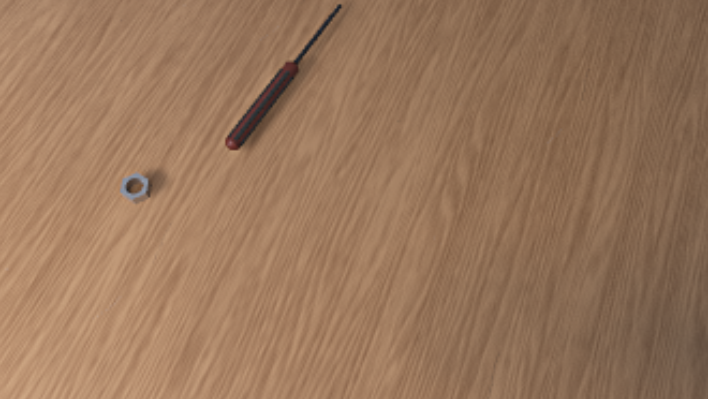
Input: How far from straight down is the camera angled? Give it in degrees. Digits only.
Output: 23
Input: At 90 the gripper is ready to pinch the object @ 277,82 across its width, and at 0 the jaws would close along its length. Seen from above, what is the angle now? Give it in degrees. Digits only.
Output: 58
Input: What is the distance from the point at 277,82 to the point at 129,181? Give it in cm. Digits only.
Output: 11
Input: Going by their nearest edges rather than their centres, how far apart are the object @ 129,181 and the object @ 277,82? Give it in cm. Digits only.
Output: 5
